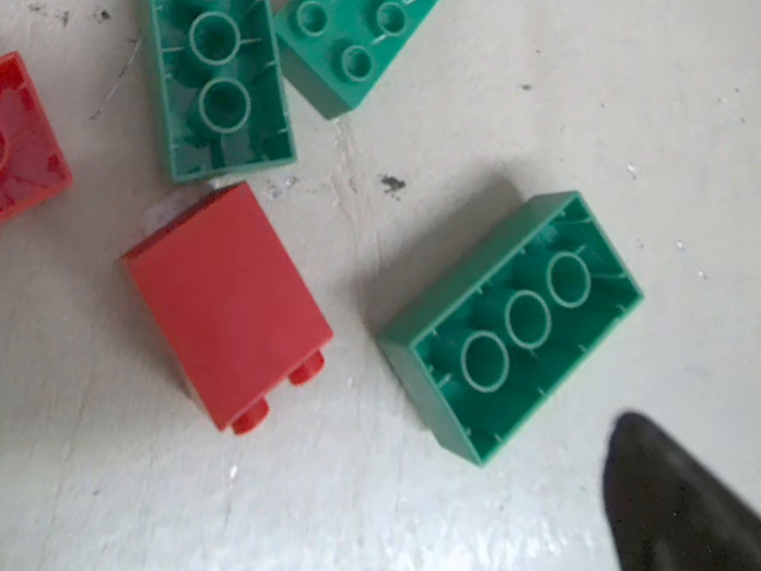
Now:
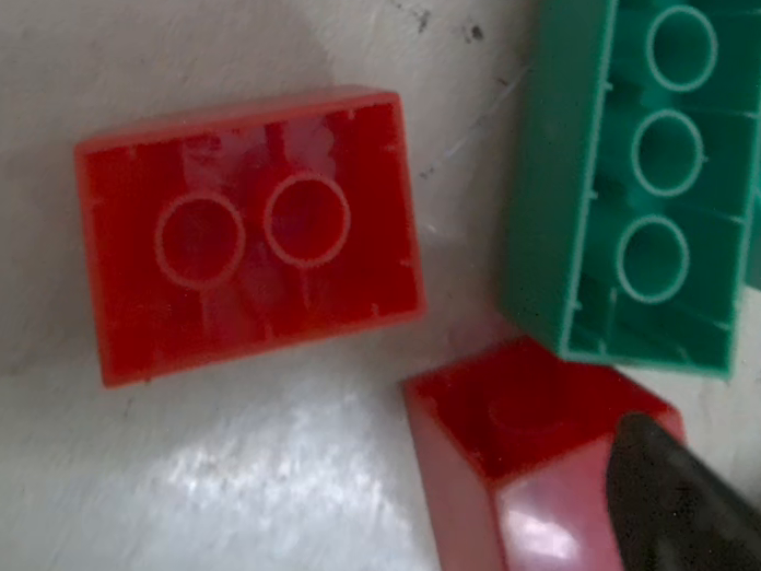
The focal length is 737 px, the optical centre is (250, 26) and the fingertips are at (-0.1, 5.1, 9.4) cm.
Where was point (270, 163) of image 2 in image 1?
out of view
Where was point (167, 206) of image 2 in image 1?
out of view
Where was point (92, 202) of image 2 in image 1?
out of view
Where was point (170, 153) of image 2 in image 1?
out of view
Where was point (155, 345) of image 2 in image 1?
out of view
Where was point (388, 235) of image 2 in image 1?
[36, 140]
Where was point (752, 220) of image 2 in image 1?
[282, 61]
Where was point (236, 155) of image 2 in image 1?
out of view
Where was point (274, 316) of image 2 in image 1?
out of view
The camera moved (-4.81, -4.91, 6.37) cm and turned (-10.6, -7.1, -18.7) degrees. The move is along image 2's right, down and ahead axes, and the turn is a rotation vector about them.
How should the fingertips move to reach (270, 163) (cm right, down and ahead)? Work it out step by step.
Same point in image 1: out of view, so can't triangulate
Depth by eye ≈ 11.1 cm
Right of the camera ≈ 0.3 cm
Down from the camera ≈ 1.9 cm
Offset = (right, down, depth) - fingertips = (0.3, 1.9, 11.1) - (-0.1, 5.1, 9.4) = (0.4, -3.2, 1.7) cm
Between the fingers? no
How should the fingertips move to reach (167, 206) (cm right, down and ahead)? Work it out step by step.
Same point in image 1: out of view, so can't triangulate
Depth by eye ≈ 10.5 cm
Right of the camera ≈ -1.2 cm
Down from the camera ≈ 2.4 cm
Offset = (right, down, depth) - fingertips = (-1.2, 2.4, 10.5) - (-0.1, 5.1, 9.4) = (-1.1, -2.7, 1.1) cm
Between the fingers? no
